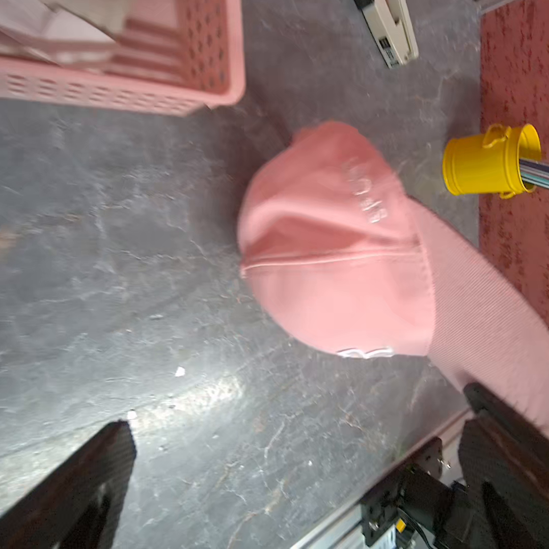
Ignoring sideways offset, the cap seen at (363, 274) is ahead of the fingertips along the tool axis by 116 millimeters.
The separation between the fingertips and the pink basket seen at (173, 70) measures 297 millimeters.
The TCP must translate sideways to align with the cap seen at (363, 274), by 40 millimeters right.
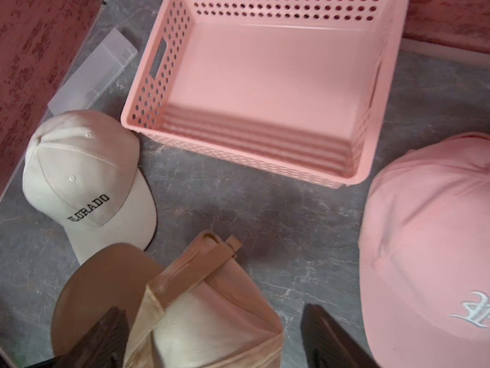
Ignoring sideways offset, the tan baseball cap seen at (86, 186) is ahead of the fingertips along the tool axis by 264 millimeters.
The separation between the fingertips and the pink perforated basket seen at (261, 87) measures 377 millimeters.
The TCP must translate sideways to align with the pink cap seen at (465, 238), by 220 millimeters right.
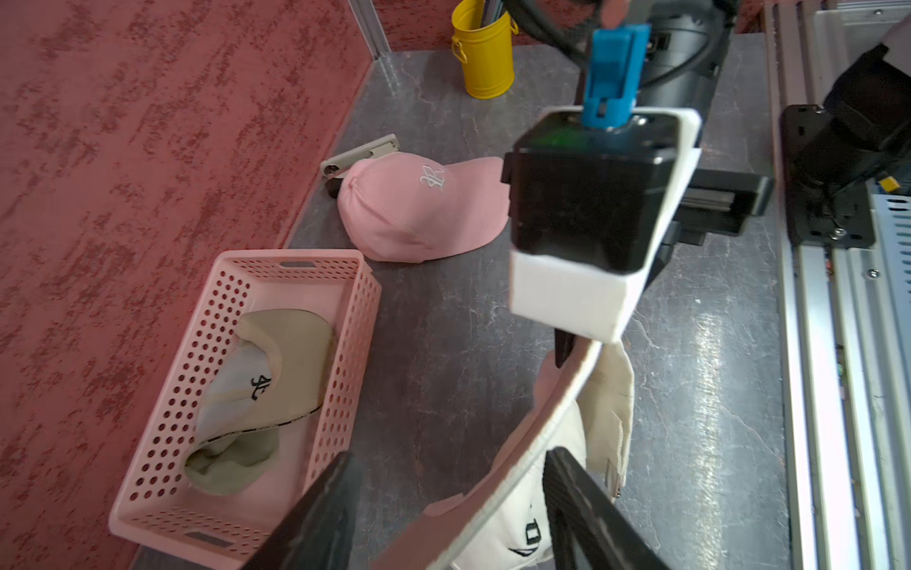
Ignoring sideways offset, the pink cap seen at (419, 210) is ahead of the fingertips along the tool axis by 377 millimeters.
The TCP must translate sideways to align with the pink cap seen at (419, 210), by 45 millimeters left.
